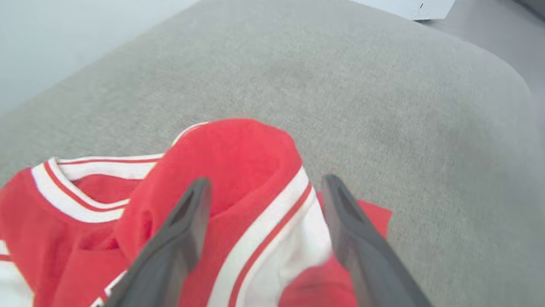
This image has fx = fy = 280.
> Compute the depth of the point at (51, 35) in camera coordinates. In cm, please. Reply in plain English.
Looks like 43.2 cm.
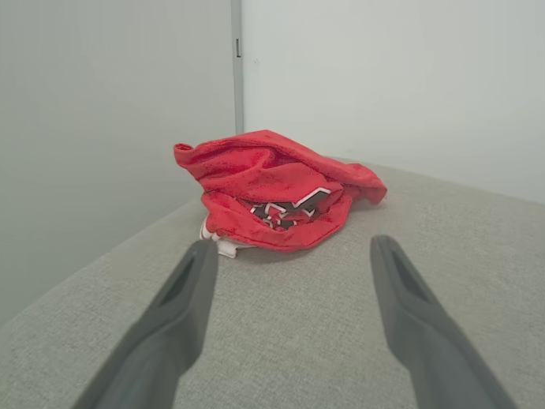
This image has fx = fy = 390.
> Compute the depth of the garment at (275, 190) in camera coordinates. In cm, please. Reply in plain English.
Looks like 34.2 cm.
